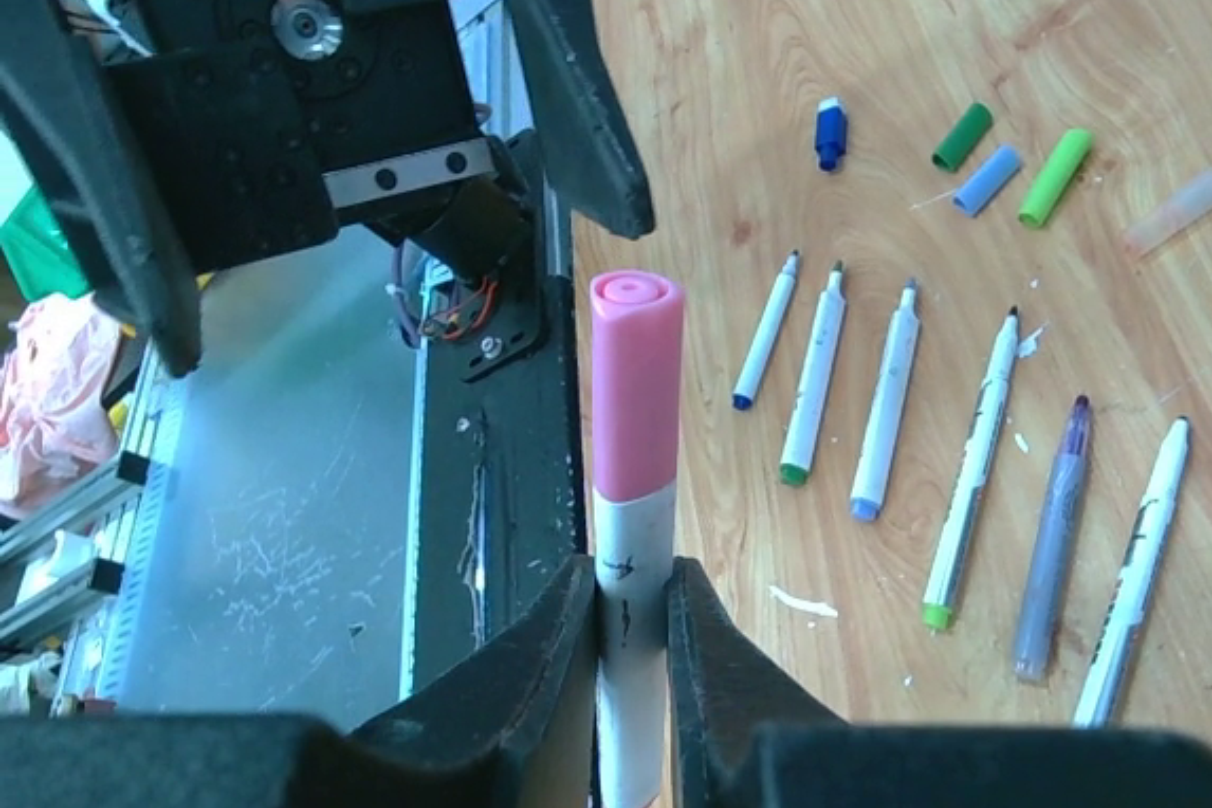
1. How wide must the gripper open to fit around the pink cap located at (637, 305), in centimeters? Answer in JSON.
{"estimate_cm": 1.1}
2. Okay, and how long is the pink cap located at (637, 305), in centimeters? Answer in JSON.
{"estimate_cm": 3.2}
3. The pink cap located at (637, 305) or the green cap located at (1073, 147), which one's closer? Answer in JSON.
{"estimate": "pink cap"}
